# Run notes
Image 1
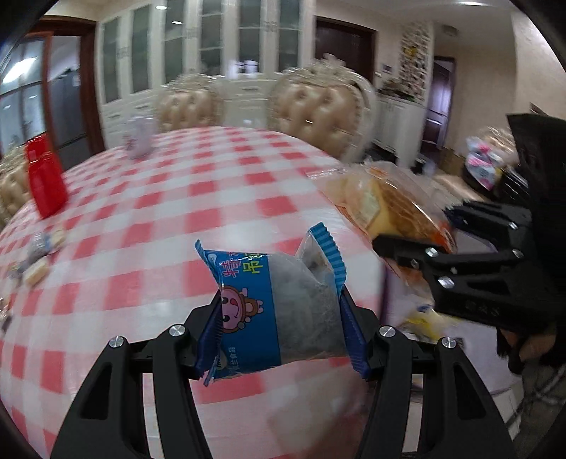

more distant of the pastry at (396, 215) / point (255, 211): Point (255, 211)
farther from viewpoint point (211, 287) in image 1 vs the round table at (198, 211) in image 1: The round table at (198, 211) in image 1
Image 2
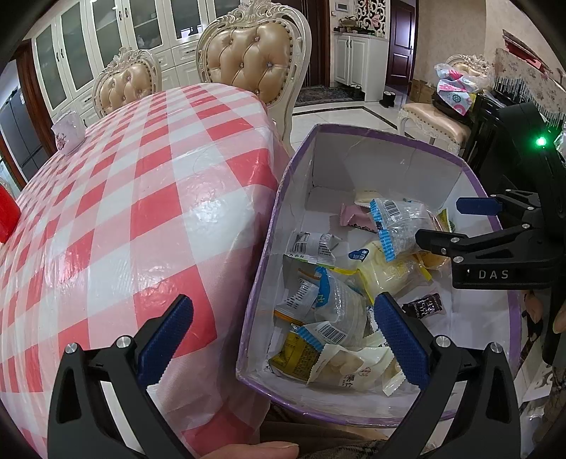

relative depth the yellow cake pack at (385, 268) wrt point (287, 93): -471 millimeters
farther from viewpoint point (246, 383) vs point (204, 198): Point (204, 198)
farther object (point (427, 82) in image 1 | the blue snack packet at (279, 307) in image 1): Point (427, 82) in image 1
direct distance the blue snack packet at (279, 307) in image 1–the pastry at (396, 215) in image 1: 104 millimeters
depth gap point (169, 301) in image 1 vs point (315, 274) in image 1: 90 millimeters
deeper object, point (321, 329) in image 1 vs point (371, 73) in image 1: Point (371, 73) in image 1
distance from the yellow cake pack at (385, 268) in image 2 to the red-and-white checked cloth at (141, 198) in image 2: 271 millimeters
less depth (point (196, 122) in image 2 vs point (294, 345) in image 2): Point (294, 345) in image 2
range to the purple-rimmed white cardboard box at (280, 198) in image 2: 191 millimeters
